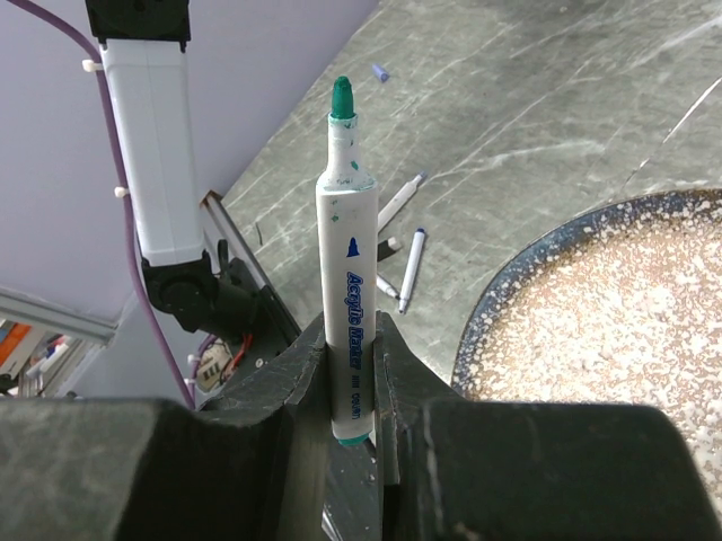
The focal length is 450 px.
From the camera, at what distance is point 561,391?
0.967ft

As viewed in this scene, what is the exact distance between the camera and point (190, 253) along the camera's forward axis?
0.424m

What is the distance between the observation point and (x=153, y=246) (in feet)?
1.323

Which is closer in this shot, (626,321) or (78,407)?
(78,407)

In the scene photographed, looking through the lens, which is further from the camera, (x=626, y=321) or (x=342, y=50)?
(x=342, y=50)

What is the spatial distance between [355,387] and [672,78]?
0.382 metres

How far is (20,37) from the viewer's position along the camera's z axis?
52.1 cm

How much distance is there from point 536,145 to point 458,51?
191 millimetres

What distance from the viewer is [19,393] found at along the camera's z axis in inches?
35.08

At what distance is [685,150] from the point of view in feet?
1.049

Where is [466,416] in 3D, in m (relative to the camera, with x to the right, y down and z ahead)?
(0.007, 0.011, 0.033)

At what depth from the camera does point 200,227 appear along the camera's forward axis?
0.421 m

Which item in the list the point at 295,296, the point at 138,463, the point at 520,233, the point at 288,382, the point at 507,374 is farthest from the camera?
the point at 295,296

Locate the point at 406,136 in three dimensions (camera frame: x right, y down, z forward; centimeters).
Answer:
(4.3, -15.1, 50.9)

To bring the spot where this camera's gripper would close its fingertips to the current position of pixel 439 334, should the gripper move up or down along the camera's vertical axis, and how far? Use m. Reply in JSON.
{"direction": "down", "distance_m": 0.038}

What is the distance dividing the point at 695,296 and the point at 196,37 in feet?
2.135

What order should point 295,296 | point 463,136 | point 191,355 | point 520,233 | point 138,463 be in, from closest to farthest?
1. point 138,463
2. point 520,233
3. point 463,136
4. point 295,296
5. point 191,355

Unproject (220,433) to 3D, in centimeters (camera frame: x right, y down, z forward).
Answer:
(-1.5, 1.6, 4.3)

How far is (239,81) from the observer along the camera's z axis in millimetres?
667

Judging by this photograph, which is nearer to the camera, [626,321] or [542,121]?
[626,321]

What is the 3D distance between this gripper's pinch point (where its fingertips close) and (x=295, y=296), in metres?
0.371

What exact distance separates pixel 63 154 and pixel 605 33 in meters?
0.670

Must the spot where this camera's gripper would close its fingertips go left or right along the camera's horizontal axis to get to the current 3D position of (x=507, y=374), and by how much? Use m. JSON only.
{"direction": "right", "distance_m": 0.105}

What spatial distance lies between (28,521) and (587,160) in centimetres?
40.4

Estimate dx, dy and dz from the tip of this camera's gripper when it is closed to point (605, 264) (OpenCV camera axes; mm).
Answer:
(172, -21, 163)

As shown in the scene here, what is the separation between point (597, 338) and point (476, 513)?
0.305 meters

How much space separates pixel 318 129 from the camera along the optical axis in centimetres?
62.7
